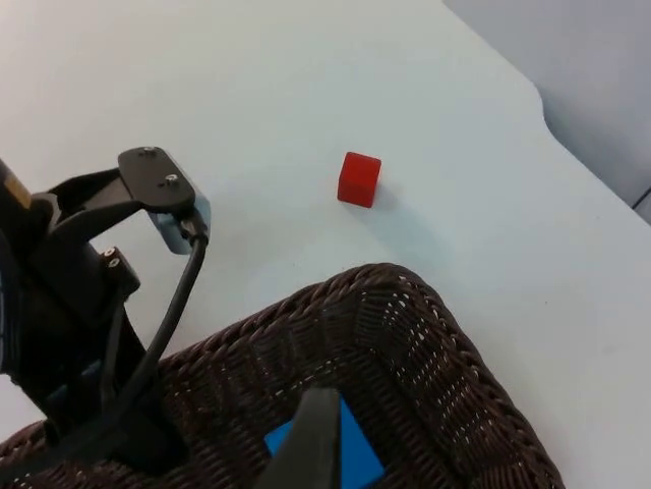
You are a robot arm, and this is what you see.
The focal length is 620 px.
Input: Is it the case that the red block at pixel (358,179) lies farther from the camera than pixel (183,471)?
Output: yes
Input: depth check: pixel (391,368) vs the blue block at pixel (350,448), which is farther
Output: pixel (391,368)
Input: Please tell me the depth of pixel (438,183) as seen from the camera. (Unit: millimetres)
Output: 511 millimetres
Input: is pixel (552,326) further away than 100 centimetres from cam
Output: no
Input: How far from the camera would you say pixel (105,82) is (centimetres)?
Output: 53.7 centimetres
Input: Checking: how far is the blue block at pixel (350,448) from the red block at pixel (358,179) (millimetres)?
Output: 210 millimetres
